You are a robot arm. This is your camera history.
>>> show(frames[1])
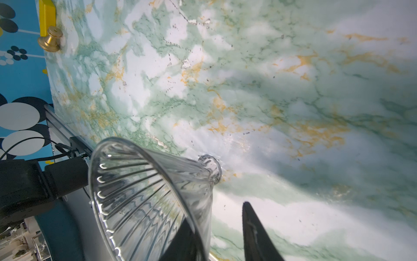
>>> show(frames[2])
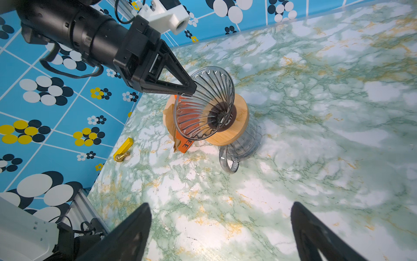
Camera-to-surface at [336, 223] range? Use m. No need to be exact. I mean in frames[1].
0.11 m.
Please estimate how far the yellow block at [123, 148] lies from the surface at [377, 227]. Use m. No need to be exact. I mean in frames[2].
0.69 m.
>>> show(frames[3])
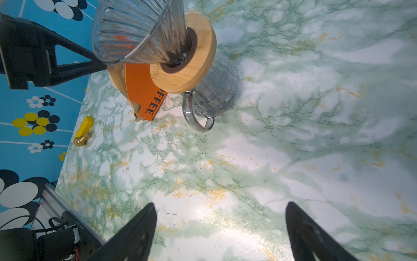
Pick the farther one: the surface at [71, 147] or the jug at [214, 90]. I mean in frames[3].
The surface at [71, 147].
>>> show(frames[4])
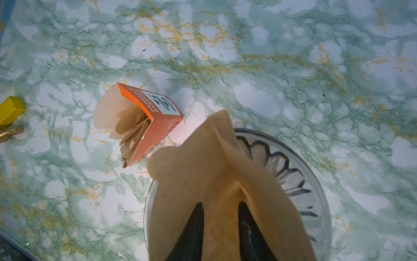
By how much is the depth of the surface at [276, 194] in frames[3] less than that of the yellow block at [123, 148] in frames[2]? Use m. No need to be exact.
0.36 m.
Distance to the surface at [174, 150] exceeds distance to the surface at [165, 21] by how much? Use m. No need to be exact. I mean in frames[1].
0.03 m.
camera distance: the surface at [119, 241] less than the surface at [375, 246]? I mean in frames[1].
No.
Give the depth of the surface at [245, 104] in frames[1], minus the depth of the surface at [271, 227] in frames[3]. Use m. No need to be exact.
-0.07 m.
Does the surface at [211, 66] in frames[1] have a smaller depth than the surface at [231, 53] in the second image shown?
Yes.
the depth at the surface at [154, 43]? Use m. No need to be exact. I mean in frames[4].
0.28 m.
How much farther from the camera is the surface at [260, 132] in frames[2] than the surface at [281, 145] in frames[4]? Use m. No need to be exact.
0.23 m.
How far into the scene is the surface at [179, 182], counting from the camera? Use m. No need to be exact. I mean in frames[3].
0.27 m.
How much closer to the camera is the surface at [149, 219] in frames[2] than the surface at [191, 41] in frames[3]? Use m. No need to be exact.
0.08 m.
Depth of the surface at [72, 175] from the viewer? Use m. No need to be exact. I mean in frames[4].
0.29 m.
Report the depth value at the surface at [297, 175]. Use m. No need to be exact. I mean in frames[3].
0.19 m.
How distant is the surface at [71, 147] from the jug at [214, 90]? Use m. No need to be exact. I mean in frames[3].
0.60 m.
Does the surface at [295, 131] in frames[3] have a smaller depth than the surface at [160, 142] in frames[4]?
Yes.
